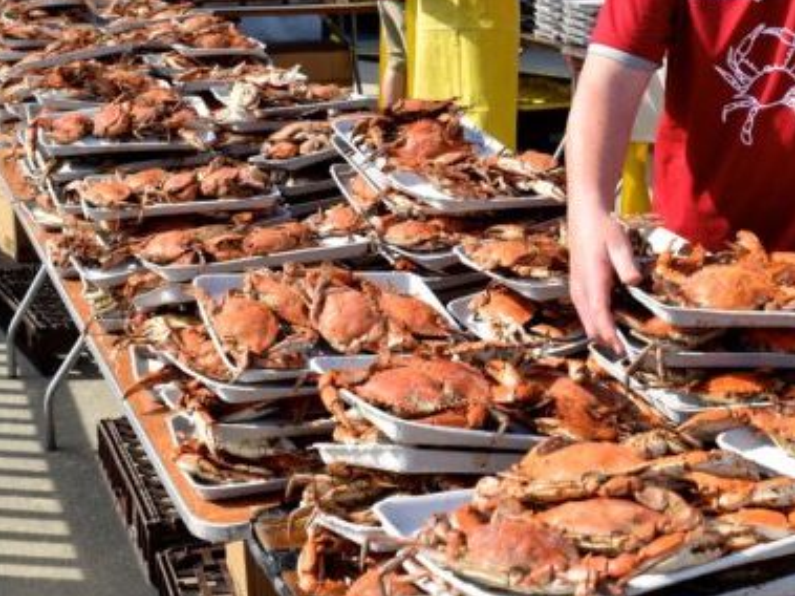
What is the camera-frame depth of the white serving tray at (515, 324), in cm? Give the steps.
Edges: (447, 303), (586, 341)
Real span parallel to the image plane: about 29.1 cm
Span in the image = sqrt((586 - 447)^2 + (341 - 303)^2) = 144 px
Focal length: about 1370 px
Depth = focal length * real span / span in the image = 1370 * 29.1 / 144 = 276.9 cm
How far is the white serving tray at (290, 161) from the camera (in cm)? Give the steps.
Edges: (251, 163), (339, 151)
Real span parallel to the image plane: about 27.5 cm
Span in the image = sqrt((339 - 251)^2 + (163 - 151)^2) = 89 px
Depth = focal length * real span / span in the image = 1370 * 27.5 / 89 = 423.3 cm
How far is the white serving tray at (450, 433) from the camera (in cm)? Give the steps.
Edges: (342, 396), (541, 442)
Real span parallel to the image plane: about 32.1 cm
Span in the image = sqrt((541 - 342)^2 + (442 - 396)^2) = 204 px
Depth = focal length * real span / span in the image = 1370 * 32.1 / 204 = 215.6 cm
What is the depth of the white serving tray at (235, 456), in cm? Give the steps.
Edges: (166, 420), (305, 457)
Real span parallel to the image plane: about 26.9 cm
Span in the image = sqrt((305 - 166)^2 + (457 - 420)^2) = 144 px
Depth = focal length * real span / span in the image = 1370 * 26.9 / 144 = 255.9 cm
